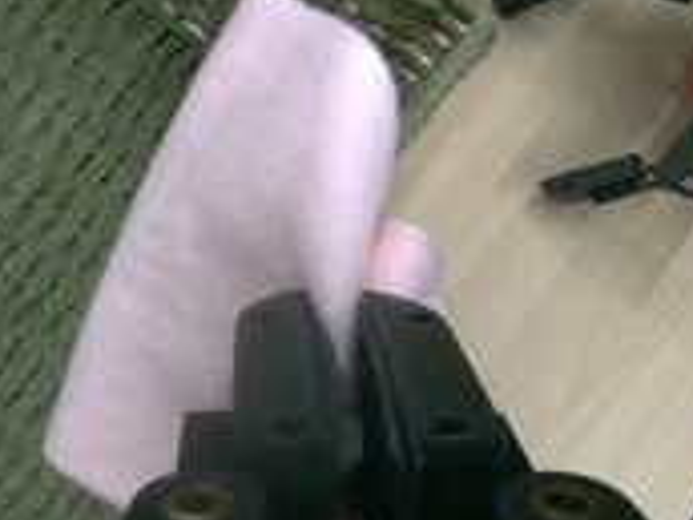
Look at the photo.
> How far is point (x=118, y=219) located from point (x=473, y=175)? Use cm. No need to be exact. Answer in JSON.
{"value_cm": 15}
> Estimate how far point (x=690, y=352) lies from point (x=26, y=74) in the physical scene. Use cm. No need to be exact. Answer in JSON.
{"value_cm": 29}
> Checking: how far is point (x=271, y=461) from point (x=686, y=497)? Use cm. No need to be exact. Answer in JSON.
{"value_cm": 34}
